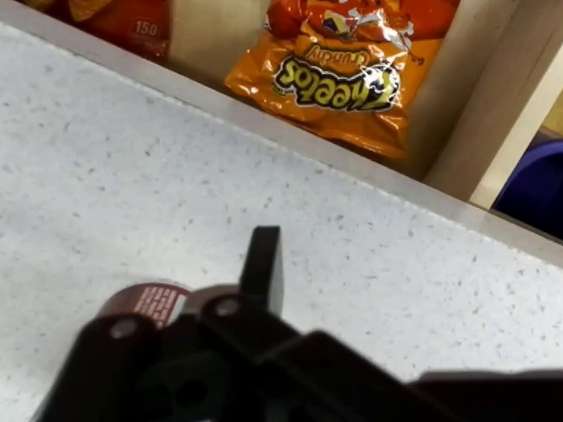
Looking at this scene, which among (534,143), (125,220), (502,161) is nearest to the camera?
(125,220)

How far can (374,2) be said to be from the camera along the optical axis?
31.4 centimetres

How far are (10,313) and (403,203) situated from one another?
177 millimetres

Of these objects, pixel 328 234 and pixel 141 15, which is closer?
pixel 328 234

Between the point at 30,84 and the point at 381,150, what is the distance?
208 mm

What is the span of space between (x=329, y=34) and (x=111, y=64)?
0.446ft

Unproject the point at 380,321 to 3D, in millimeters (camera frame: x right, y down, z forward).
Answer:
(44, 49, 260)

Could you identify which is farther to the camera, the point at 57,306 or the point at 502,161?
the point at 502,161

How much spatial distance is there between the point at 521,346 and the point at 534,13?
0.184m

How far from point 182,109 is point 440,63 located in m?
0.201

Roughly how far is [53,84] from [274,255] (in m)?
0.136

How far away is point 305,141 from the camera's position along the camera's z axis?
0.827 ft

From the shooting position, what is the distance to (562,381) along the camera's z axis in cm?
9.1

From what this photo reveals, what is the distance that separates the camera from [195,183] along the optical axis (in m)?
0.240

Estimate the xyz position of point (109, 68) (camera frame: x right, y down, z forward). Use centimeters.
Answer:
(-6.5, -5.4, 22.6)

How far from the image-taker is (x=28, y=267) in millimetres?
260

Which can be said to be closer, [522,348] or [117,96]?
[117,96]

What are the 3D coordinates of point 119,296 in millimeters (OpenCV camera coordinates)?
(-66, 35, 252)

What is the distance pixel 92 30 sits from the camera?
1.145ft

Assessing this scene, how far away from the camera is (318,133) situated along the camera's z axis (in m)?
0.356

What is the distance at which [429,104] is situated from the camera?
14.71 inches

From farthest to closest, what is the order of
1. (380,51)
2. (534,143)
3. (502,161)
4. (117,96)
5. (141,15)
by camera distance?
(534,143)
(141,15)
(380,51)
(502,161)
(117,96)

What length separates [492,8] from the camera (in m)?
0.347
